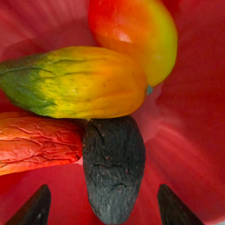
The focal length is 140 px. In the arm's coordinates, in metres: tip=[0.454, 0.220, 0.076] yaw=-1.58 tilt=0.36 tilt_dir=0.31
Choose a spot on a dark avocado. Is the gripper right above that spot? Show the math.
Dark avocado: pixel (113, 164)
Spot straight below the gripper: (104, 191)
Error right in the picture ~ 0.006 m
Error up in the picture ~ 0.017 m
Picture right, in the arm's axes = (cos(yaw), sin(yaw)) = (cos(-1.58), sin(-1.58)) = (-0.009, -1.000)
Picture up, in the arm's axes = (-sin(yaw), cos(yaw)) = (1.000, -0.009)
Move = error right * picture right + error up * picture up = 0.006 * (-0.009, -1.000) + 0.017 * (1.000, -0.009) = (0.017, -0.006) m
New position = tip + move = (0.454, 0.220) + (0.017, -0.006) = (0.471, 0.214) m
Length of the move = sqrt(0.017**2 + (-0.006)**2) = 0.018 m
Lined up (within 0.02 m)? 0.018 < 0.02, so yes
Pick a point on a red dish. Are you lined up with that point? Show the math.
Red dish: pixel (224, 98)
Spot straight below the gripper: (104, 191)
Error right in the picture ~ 0.084 m
Error up in the picture ~ 0.058 m
Picture right, in the arm's axes = (cos(yaw), sin(yaw)) = (cos(-1.58), sin(-1.58)) = (-0.009, -1.000)
Picture up, in the arm's axes = (-sin(yaw), cos(yaw)) = (1.000, -0.009)
Move = error right * picture right + error up * picture up = 0.084 * (-0.009, -1.000) + 0.058 * (1.000, -0.009) = (0.057, -0.085) m
New position = tip + move = (0.454, 0.220) + (0.057, -0.085) = (0.511, 0.135) m
Length of the move = sqrt(0.057**2 + (-0.085)**2) = 0.102 m
Lined up (within 0.02 m)? 0.102 >= 0.02, so no
